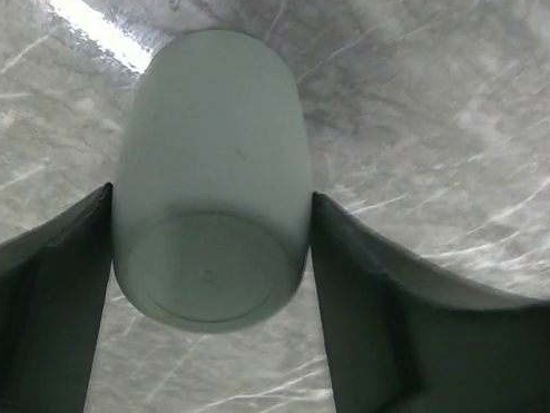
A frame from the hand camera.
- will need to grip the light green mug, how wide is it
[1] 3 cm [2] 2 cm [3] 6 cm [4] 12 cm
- [3] 6 cm
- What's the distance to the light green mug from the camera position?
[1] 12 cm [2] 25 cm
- [1] 12 cm
